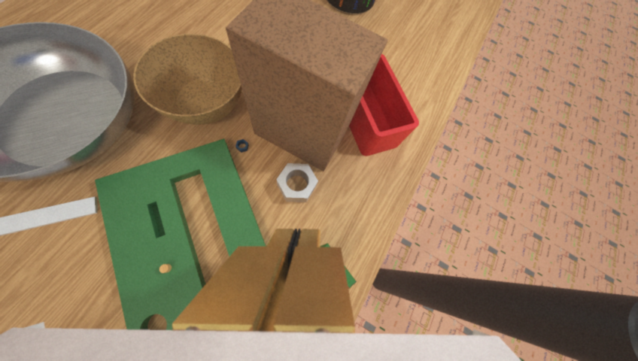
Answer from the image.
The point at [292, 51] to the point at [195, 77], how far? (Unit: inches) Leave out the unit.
8
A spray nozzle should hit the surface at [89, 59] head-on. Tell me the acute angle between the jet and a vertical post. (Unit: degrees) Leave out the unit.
42
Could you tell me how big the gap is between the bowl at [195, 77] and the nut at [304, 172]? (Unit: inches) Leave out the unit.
3
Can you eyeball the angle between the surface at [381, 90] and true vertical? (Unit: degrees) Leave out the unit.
0
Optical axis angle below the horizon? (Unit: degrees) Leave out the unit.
70
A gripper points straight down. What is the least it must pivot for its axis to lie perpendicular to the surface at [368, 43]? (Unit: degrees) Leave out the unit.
0
